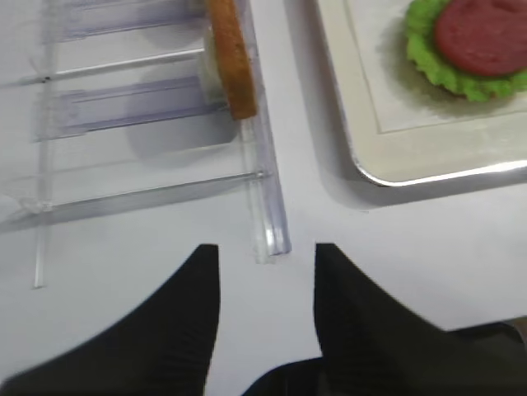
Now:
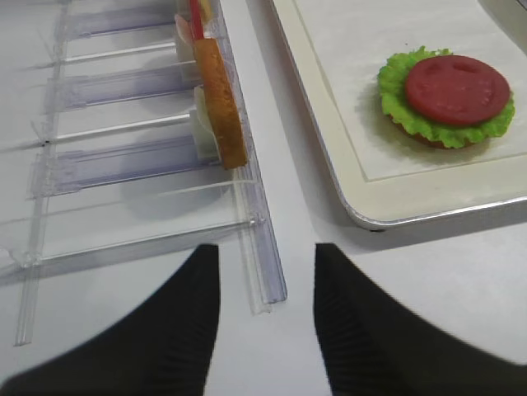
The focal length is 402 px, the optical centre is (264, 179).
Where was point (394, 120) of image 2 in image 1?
[418, 68]
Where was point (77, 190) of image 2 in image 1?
[83, 133]
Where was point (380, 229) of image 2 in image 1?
[389, 186]
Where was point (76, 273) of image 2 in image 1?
[88, 219]
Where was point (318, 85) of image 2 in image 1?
[337, 18]
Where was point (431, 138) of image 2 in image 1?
[454, 90]
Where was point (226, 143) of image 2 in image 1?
[234, 97]
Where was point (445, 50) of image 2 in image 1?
out of view
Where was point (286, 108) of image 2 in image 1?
[300, 45]
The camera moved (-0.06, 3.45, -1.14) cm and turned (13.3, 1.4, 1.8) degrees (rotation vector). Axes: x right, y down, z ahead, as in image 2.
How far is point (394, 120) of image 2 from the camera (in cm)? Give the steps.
Match in image 1: (418, 68)
Lens distortion: small
With the camera's turn undone = (418, 68) rotated by (-13.3, -1.4, -1.8) degrees = (399, 160)
Shift in y = 160 - 120 = 40 px
Pixels from centre = 160 - 179 = -19 px
Depth = (focal length * move down - pixels from centre * move ahead) / shift = (402 * 3.45 - (-19) * (-1.14)) / 40 = (1386.9 - 21.66) / 40 = 1365.24 / 40 = 34.1 cm
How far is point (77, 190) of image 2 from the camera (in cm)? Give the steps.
Match in image 1: (83, 133)
Lens distortion: small
With the camera's turn undone = (83, 133) rotated by (-13.3, -1.4, -1.8) degrees = (71, 233)
Shift in y = 233 - 190 = 43 px
Pixels from centre = 233 - 179 = 54 px
Depth = (focal length * move down - pixels from centre * move ahead) / shift = (402 * 3.45 - 54 * (-1.14)) / 43 = (1386.9 - (-61.56)) / 43 = 1448.46 / 43 = 33.7 cm
